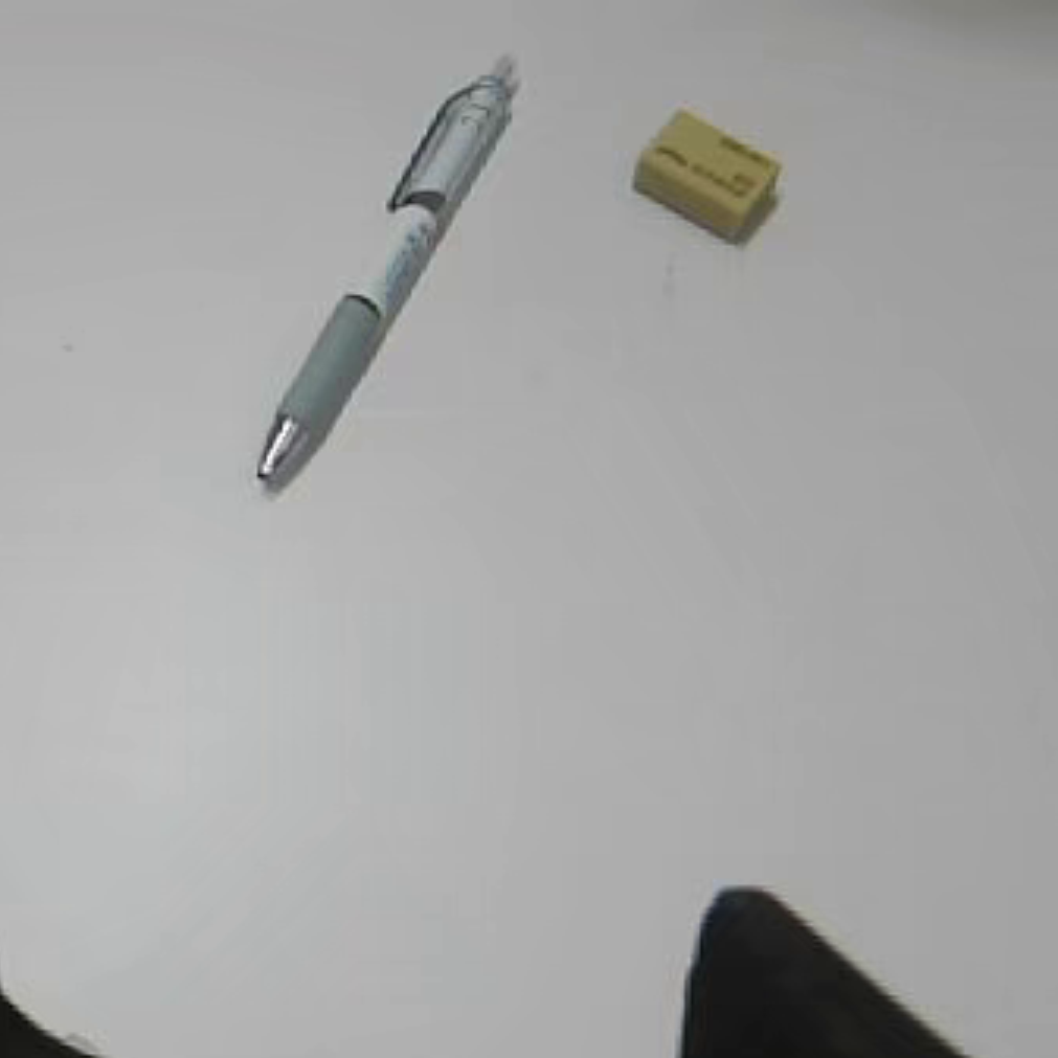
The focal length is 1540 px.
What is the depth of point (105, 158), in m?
0.41
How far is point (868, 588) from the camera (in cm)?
35.7
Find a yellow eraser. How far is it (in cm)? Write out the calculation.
Location: (698, 171)
Edge pixels: (651, 145), (764, 206)
Apparent size = √((764 − 651)² + (206 − 145)²) = 128 px
Physical size ≈ 3.3 cm
Distance = focal length × physical size / apparent size = 1540 × 3.3 / 128 = 39.7 cm
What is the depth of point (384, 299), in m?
0.38
